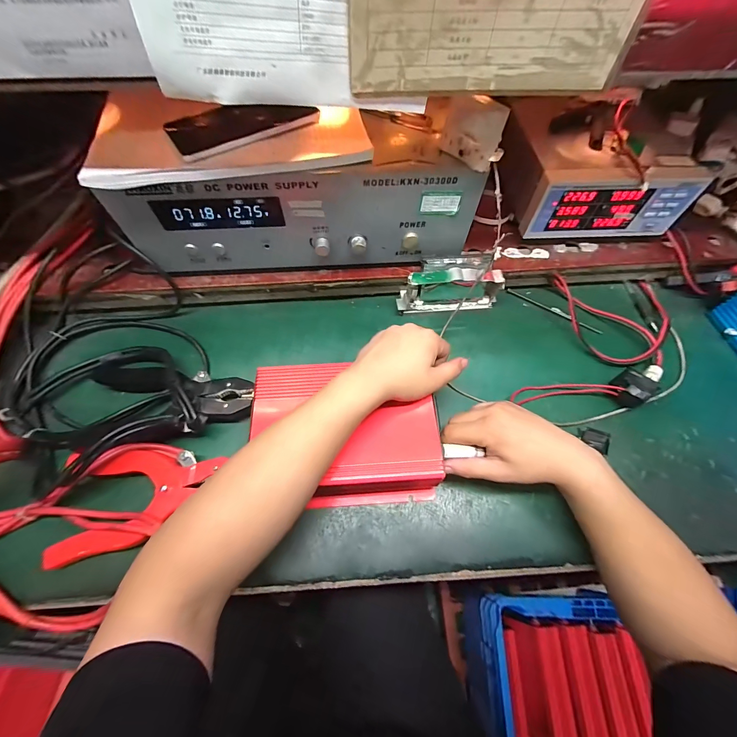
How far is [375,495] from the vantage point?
1.249 feet

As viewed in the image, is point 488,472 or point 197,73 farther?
point 488,472

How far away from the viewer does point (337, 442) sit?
30.6 centimetres

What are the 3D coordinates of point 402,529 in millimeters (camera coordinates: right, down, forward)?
(38, 182, 367)

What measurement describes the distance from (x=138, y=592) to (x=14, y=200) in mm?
601

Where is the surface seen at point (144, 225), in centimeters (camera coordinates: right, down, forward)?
(-26.1, -16.7, 38.0)

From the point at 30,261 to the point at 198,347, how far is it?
0.794ft

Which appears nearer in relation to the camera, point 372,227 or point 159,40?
point 159,40

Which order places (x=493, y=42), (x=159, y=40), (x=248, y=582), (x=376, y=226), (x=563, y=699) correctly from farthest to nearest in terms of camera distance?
(x=563, y=699)
(x=376, y=226)
(x=248, y=582)
(x=493, y=42)
(x=159, y=40)

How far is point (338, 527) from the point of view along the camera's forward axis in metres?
0.367

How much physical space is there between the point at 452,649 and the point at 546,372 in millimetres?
782

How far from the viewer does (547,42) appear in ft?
0.813

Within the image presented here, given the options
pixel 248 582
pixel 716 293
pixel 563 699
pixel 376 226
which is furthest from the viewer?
pixel 563 699

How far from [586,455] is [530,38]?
359 millimetres

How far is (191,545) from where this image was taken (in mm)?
247

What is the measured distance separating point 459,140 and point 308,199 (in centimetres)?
17.4

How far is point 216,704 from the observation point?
410mm

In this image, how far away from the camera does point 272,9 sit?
0.715ft

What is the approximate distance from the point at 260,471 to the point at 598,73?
16.87 inches

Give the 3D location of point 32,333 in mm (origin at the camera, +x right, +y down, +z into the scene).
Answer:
(-459, -48, 443)

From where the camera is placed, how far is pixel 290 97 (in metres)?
0.262

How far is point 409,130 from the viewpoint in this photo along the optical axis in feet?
1.261

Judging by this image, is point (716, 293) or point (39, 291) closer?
point (39, 291)
